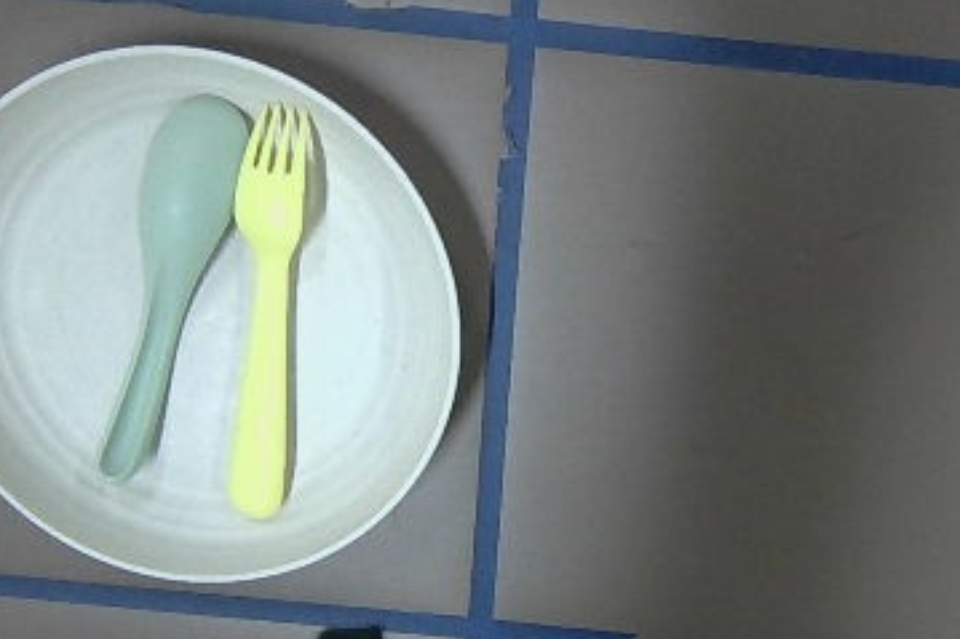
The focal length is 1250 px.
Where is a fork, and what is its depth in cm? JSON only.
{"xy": [268, 343], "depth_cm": 46.1}
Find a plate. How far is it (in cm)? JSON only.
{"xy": [36, 330], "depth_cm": 47.5}
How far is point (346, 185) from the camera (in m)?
0.457
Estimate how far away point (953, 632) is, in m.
0.507
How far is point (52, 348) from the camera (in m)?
0.477
